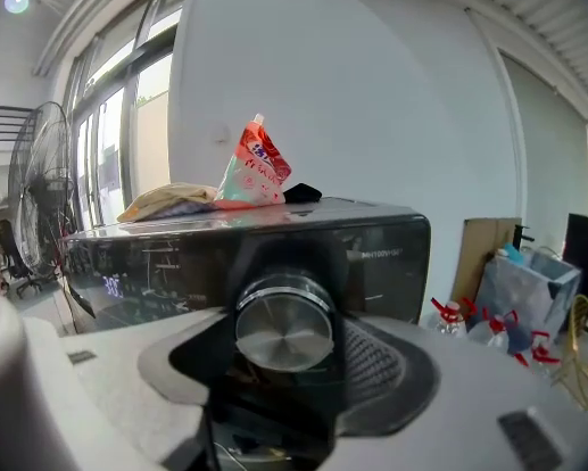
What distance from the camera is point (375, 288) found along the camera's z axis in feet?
0.320

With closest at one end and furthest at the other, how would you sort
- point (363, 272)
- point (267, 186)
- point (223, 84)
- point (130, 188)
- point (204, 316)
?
point (204, 316) → point (363, 272) → point (267, 186) → point (223, 84) → point (130, 188)

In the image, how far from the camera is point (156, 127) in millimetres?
1137

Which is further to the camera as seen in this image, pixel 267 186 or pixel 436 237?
pixel 436 237

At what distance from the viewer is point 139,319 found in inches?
3.99

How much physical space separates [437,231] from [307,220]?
3.452 feet

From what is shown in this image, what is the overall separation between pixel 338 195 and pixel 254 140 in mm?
539

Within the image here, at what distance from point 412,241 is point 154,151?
74.24 inches

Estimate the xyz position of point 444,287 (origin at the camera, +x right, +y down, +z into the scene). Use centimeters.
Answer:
(93.2, 33.0, 86.5)

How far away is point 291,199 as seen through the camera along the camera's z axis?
0.397m

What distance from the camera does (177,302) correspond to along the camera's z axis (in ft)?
0.331

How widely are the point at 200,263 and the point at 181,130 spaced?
1.122 m

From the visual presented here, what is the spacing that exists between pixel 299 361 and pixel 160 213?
16.44 inches

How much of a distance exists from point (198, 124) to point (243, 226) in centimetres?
105.6

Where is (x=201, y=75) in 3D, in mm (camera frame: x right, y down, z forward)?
(-540, -939, 706)

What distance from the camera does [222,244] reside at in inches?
3.74

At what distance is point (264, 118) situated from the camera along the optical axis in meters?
0.757

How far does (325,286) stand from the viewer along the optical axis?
0.319ft

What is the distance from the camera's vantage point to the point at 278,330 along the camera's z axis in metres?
0.083

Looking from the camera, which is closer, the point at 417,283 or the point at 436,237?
the point at 417,283

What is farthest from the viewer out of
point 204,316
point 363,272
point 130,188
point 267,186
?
point 130,188

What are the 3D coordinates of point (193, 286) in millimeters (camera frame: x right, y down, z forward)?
(-63, 33, 99)

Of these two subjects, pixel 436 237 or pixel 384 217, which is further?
pixel 436 237
